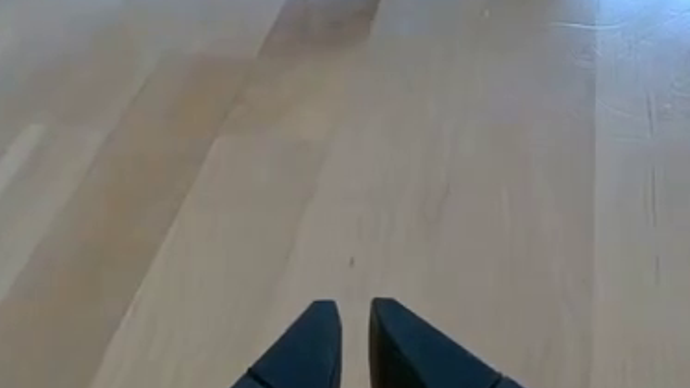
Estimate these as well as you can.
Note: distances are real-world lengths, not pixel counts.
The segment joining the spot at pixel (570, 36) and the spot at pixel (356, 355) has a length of 169 mm.
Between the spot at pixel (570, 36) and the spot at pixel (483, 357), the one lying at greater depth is the spot at pixel (570, 36).
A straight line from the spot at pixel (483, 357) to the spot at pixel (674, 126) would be 115 mm long.
